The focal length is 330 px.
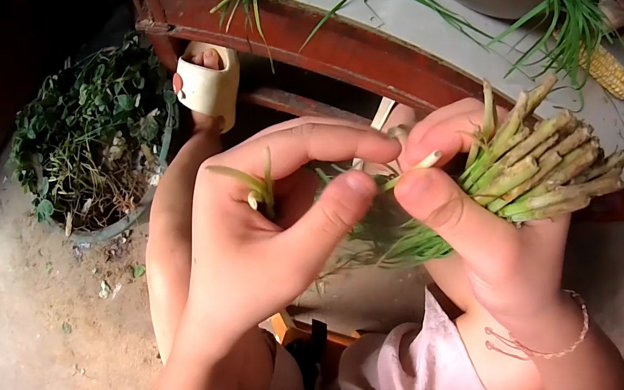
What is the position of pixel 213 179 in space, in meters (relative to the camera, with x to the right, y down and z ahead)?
(-0.039, -0.007, 0.127)

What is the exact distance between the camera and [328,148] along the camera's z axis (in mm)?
126

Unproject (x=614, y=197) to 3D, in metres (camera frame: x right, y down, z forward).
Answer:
(0.999, -0.026, 0.763)

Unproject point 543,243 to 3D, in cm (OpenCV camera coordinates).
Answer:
(8.7, 1.7, 10.2)

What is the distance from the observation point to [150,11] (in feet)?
1.168

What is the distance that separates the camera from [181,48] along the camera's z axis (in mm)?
473

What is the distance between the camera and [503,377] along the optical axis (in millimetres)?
227

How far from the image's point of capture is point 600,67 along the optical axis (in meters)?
0.287

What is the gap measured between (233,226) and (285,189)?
0.040 meters

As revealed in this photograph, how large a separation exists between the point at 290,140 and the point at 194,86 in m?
0.423

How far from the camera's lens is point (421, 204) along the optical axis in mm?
103

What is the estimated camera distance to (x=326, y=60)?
1.310 feet

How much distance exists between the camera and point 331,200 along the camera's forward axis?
0.124 m

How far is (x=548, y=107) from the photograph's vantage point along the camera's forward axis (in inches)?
11.46
